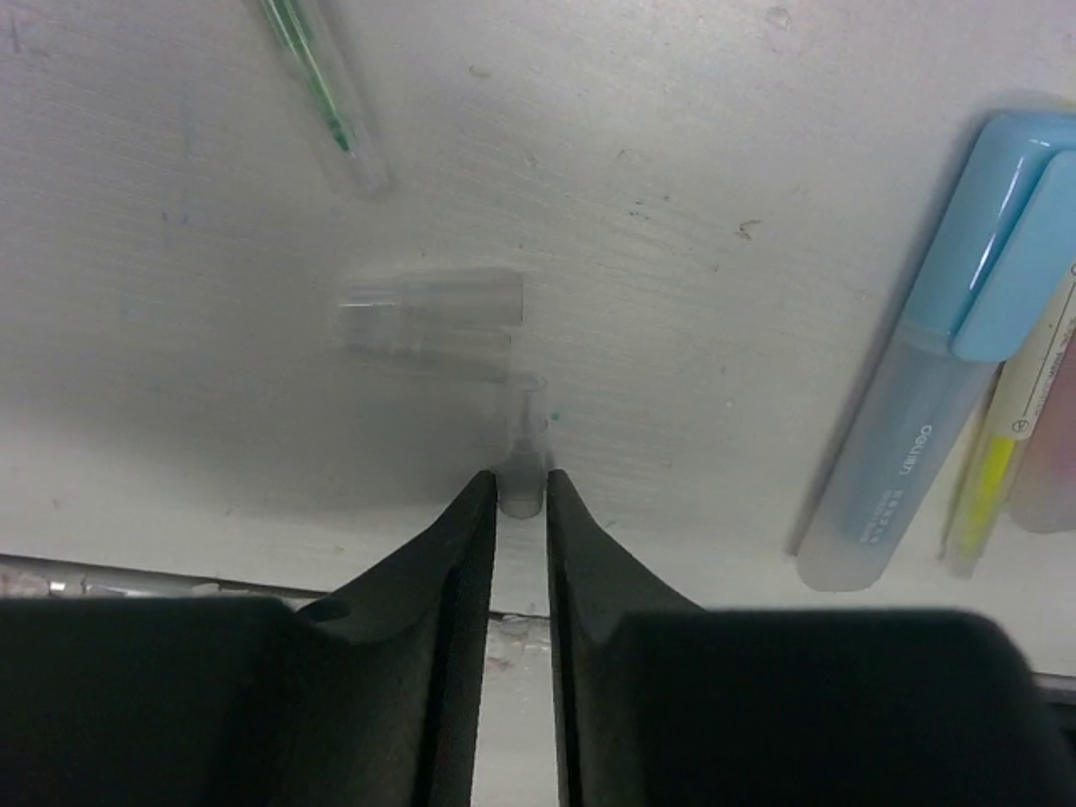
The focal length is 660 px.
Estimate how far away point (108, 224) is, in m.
0.108
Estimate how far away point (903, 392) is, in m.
0.143
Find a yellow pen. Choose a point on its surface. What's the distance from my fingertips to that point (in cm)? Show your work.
Where the fingertips would meet: pixel (512, 517), depth ≈ 14.8 cm
Yellow pen: pixel (1029, 374), depth ≈ 15.0 cm
Ahead = object depth - fingertip depth = 15.0 - 14.8 = 0.2 cm
Right of the fingertips ≈ 12.0 cm
Down from the fingertips ≈ -3.2 cm
Distance = √(ahead² + right² + down²) = √(0.2² + 12.0² + (-3.2)²) = 12.4 cm
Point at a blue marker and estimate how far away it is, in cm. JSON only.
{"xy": [1002, 251], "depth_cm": 12.0}
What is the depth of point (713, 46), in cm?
10.7
